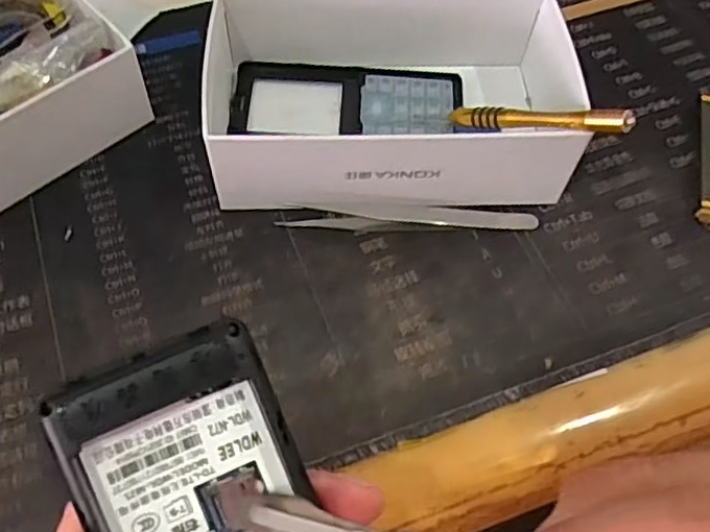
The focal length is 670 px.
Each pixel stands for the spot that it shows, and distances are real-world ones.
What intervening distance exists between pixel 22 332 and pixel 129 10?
21.5cm

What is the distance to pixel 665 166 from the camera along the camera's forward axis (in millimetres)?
360

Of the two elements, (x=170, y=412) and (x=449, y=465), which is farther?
(x=449, y=465)

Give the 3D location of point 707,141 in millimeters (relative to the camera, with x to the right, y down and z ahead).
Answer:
(188, -67, 361)

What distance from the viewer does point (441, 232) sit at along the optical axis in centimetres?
33.7

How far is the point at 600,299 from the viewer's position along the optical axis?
32.1 cm

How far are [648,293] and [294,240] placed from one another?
0.173 m

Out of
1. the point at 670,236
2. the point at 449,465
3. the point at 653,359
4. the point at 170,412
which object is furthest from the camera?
the point at 670,236

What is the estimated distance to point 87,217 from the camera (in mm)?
329

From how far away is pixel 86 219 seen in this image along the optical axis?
32.8cm

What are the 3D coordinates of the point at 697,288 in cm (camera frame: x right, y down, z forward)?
(16.6, 1.1, 32.7)

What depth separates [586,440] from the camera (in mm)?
292

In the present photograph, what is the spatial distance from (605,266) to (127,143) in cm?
25.5

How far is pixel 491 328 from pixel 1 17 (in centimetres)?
28.6

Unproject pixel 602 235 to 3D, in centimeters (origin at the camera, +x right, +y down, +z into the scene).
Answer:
(12.5, -1.6, 33.9)

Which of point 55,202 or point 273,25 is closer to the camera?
point 55,202

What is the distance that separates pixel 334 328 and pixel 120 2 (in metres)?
0.256

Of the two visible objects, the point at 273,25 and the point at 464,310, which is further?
the point at 273,25

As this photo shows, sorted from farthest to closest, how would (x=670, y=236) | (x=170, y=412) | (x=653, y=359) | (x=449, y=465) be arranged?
(x=670, y=236)
(x=653, y=359)
(x=449, y=465)
(x=170, y=412)

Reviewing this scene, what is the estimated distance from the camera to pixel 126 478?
169 millimetres

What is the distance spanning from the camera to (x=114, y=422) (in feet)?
0.528

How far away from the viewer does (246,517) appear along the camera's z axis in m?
0.148

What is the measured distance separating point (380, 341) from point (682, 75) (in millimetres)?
250
